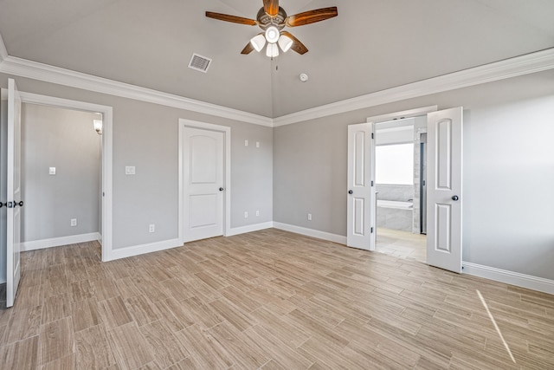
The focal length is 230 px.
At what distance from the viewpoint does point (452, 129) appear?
118 inches

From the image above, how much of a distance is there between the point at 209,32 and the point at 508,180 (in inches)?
168

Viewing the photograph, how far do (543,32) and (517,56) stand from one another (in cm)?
27

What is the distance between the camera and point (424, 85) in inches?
128

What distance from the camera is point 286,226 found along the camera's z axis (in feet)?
17.4

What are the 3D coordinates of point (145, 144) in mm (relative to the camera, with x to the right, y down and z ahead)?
(-2134, -662, 3703)

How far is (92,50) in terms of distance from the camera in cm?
289

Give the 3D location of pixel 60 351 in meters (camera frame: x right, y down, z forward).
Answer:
(-1.55, 1.19, 1.63)

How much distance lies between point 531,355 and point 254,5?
14.2 feet

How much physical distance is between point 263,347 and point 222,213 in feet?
11.0

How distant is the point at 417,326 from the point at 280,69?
13.4 ft

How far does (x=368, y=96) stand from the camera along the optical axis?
382cm

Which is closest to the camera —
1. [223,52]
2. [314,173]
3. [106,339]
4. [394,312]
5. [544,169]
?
[106,339]

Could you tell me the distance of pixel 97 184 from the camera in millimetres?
4504

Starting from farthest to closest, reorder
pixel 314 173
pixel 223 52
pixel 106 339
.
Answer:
pixel 314 173 → pixel 223 52 → pixel 106 339

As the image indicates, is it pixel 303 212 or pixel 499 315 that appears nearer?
pixel 499 315

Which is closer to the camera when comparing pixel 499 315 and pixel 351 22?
pixel 499 315

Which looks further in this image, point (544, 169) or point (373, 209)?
point (373, 209)

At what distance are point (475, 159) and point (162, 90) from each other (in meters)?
4.69

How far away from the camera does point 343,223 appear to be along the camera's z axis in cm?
429

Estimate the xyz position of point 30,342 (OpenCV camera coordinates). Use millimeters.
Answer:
(-1851, 1184, 1710)

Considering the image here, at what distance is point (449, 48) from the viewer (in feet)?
9.04

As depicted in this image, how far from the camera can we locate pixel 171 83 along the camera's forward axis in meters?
3.69
